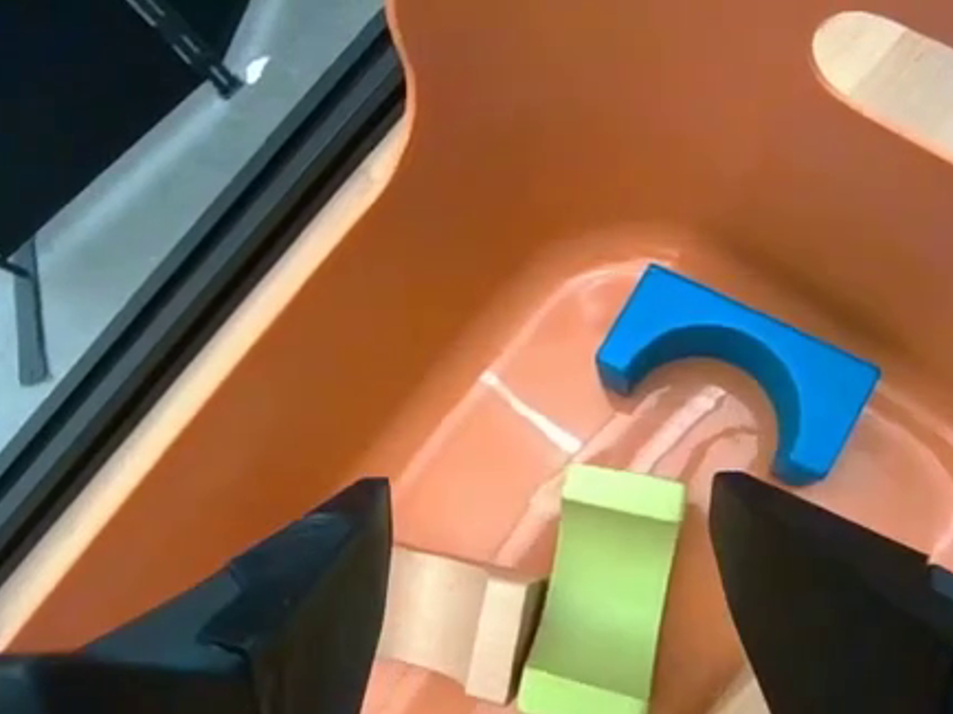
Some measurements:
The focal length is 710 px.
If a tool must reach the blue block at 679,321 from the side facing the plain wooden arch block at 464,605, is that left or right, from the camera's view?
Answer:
left
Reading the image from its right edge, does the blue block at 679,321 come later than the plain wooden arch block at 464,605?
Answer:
no
